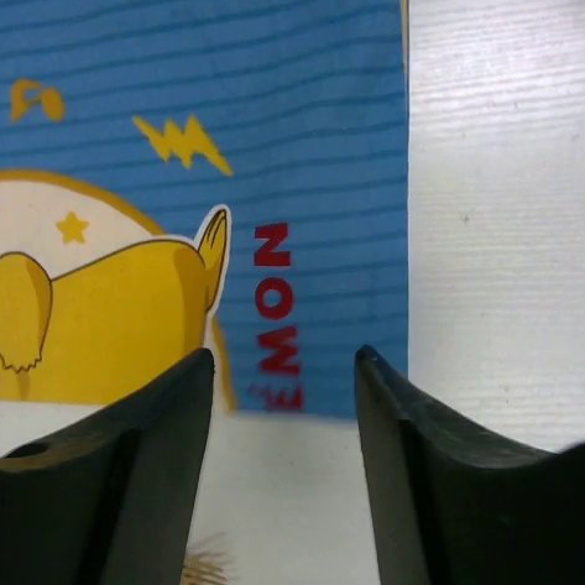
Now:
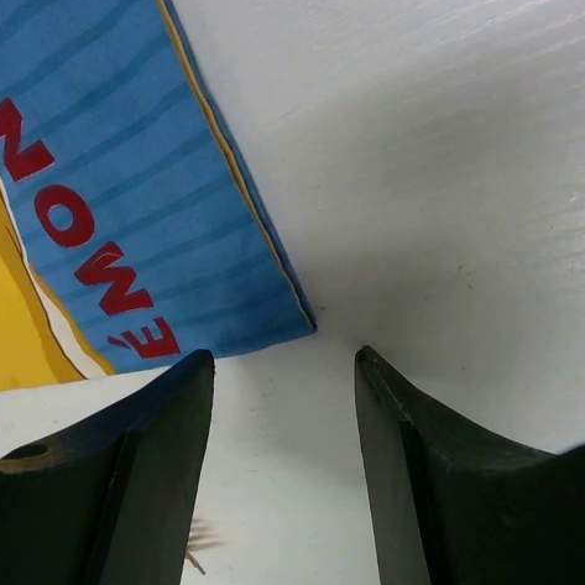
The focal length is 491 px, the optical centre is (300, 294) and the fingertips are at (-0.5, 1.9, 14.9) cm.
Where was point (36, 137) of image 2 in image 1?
[288, 249]
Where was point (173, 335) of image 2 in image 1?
[304, 397]
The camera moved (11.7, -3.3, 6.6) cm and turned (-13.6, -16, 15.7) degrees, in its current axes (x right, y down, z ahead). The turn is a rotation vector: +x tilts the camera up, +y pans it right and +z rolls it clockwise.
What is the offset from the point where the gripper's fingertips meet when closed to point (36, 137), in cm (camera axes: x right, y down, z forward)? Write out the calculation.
In image 1: (288, 249)
Lens distortion: small
Without the rotation = (288, 249) rotated by (13.6, 16, -15.7) degrees = (400, 110)
Disparity in x = 400 - 36 = 364 px
Pixels from centre = 400 - 300 = 100 px
Depth = (focal length · move right - pixels from centre · move ahead) / disparity = (491 · 11.7 - 100 · 6.6) / 364 = (5744.7 - 660) / 364 = 5084.7 / 364 = 14.0 cm
Right of the camera = (x - centre x) · depth / focal length = (36 - 300) · 14.0 / 491 = -7.5 cm
Down from the camera = (y - centre y) · depth / focal length = (137 - 294) · 14.0 / 491 = -4.5 cm
From the fingertips = (right, down, depth) - fingertips = (-7.5, -4.5, 14.0) - (-0.5, 1.9, 14.9) = (-7.0, -6.4, -0.9) cm
Between the fingers? no
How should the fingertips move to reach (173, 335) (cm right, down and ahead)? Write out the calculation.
In image 1: (304, 397)
Lens distortion: small
Without the rotation = (304, 397) rotated by (13.6, 16, -15.7) degrees = (455, 257)
Disparity in x = 455 - 173 = 282 px
Pixels from centre = 455 - 300 = 155 px
Depth = (focal length · move right - pixels from centre · move ahead) / disparity = (491 · 11.7 - 155 · 6.6) / 282 = (5744.7 - 1023) / 282 = 4721.7 / 282 = 16.7 cm
Right of the camera = (x - centre x) · depth / focal length = (173 - 300) · 16.7 / 491 = -4.3 cm
Down from the camera = (y - centre y) · depth / focal length = (335 - 294) · 16.7 / 491 = 1.4 cm
From the fingertips = (right, down, depth) - fingertips = (-4.3, 1.4, 16.7) - (-0.5, 1.9, 14.9) = (-3.8, -0.5, 1.8) cm
Between the fingers? no
